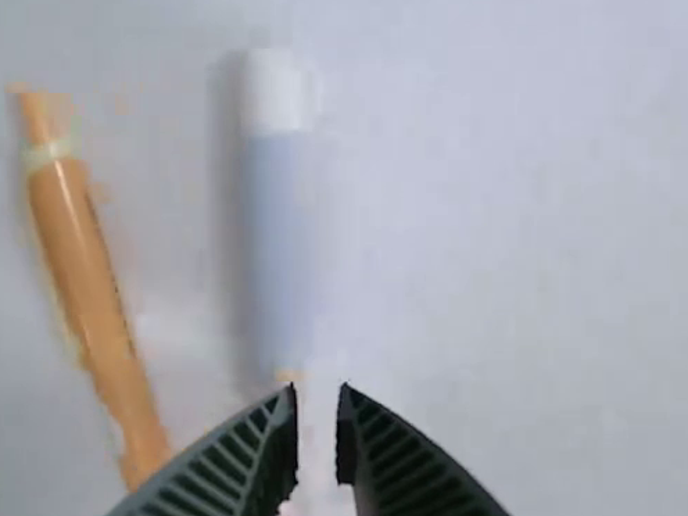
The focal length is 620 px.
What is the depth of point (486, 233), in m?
0.14
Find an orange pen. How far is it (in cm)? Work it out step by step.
Location: (89, 308)
Edge pixels: (53, 294), (116, 276)
Size in the image = sqrt((116 - 53)**2 + (294 - 276)**2) = 66 px
Physical size ~ 1.5 cm
Depth = focal length * physical size / size in the image = 620 * 1.5 / 66 = 14.1 cm
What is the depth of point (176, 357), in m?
0.15
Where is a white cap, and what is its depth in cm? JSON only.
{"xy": [278, 93], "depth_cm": 13.3}
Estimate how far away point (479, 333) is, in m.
0.15
